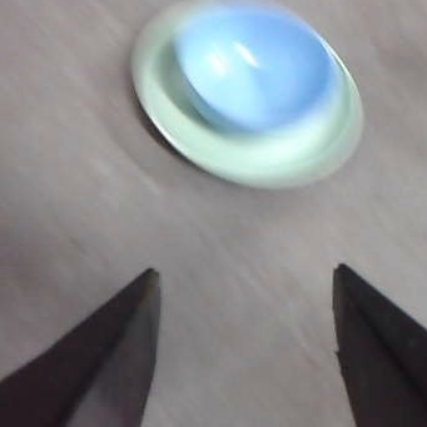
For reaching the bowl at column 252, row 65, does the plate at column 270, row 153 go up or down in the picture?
up
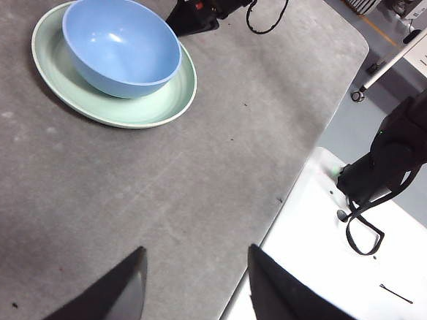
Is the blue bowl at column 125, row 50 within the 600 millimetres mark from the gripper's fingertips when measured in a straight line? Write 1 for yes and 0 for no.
1
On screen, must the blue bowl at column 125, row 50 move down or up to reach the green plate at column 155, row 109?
down
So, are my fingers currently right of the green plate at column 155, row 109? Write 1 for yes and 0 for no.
1
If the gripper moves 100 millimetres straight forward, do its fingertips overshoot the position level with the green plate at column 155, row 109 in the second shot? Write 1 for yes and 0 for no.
0
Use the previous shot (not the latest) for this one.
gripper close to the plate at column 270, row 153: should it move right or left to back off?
left
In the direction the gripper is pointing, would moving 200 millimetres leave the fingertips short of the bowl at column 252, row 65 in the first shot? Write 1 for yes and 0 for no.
1
